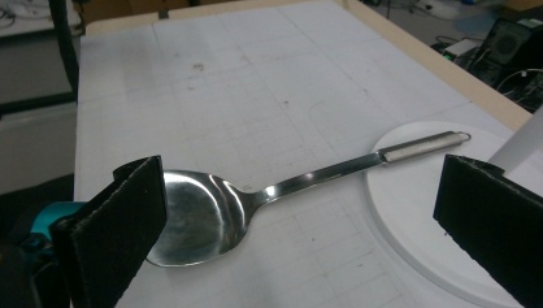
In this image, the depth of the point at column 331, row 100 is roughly 38.5 centimetres.
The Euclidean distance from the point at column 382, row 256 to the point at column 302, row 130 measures 16.5 centimetres.
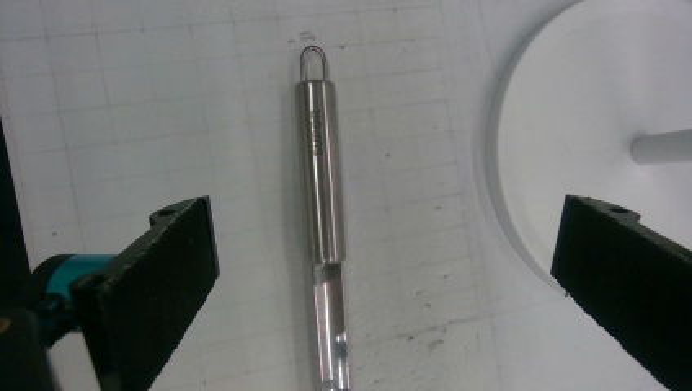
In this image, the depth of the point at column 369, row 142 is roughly 20.8 centimetres.
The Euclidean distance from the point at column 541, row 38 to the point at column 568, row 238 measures 18.1 centimetres.
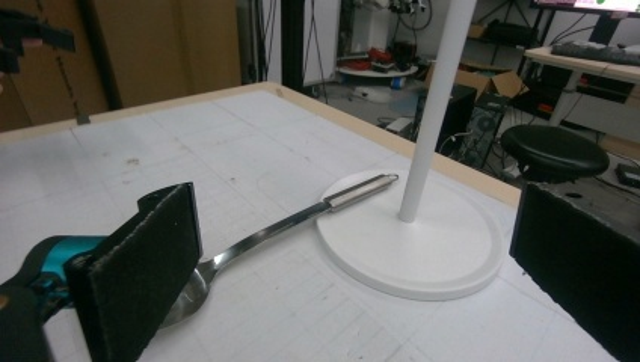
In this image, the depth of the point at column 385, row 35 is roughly 307.4 centimetres.
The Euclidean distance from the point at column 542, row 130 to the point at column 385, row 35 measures 229.9 centimetres.
